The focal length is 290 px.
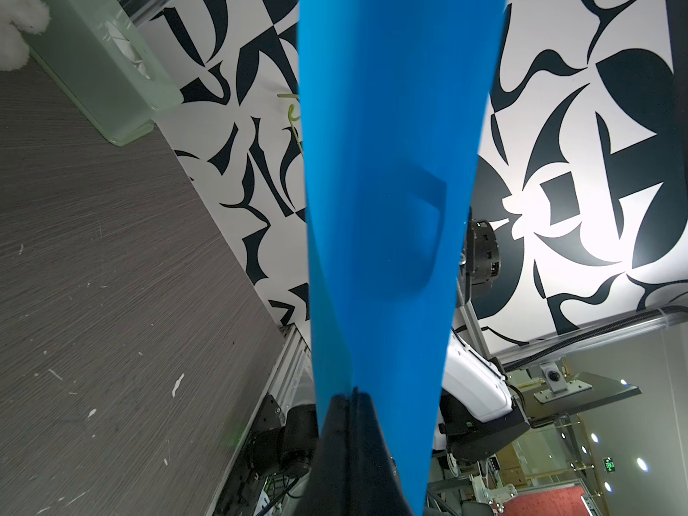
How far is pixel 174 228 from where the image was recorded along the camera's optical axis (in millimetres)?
546

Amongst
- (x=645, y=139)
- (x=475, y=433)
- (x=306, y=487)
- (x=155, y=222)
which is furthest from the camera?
(x=645, y=139)

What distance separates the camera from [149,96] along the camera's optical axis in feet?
1.51

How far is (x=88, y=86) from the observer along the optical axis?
43.3 cm

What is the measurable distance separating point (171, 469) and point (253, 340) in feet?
0.88

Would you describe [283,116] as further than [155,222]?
Yes

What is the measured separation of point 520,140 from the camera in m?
0.58

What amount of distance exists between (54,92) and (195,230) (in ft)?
0.91

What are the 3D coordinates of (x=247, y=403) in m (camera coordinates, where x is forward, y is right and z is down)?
(0.567, -0.186, 0.262)

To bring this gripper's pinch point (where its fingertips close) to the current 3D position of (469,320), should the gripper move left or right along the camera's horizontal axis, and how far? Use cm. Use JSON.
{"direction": "right", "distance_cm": 31.0}

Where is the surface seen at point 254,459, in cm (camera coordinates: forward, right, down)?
(50.7, -15.4, 32.5)

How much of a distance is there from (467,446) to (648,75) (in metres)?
0.69

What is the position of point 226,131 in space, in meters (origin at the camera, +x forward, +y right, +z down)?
(0.647, -0.267, -0.271)

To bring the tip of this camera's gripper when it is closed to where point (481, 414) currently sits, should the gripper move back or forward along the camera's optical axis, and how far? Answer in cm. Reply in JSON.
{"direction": "forward", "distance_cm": 28.7}

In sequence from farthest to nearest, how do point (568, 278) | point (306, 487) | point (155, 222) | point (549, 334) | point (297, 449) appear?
point (549, 334) → point (568, 278) → point (155, 222) → point (297, 449) → point (306, 487)

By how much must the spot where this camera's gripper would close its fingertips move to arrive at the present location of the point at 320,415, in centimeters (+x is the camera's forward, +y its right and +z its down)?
(2.0, -1.0, 1.1)

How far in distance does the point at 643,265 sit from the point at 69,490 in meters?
1.02

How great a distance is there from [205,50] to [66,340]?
563mm

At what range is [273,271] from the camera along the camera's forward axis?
760mm

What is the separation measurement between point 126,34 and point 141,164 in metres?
0.19

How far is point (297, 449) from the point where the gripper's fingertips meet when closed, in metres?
0.44

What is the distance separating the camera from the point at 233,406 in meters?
0.53

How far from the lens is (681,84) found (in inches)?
20.34

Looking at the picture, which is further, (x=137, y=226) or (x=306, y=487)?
(x=137, y=226)

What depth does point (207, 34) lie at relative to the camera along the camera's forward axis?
58.3 cm

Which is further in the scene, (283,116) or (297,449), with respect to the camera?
(283,116)

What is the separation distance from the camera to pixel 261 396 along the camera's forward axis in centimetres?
60.8
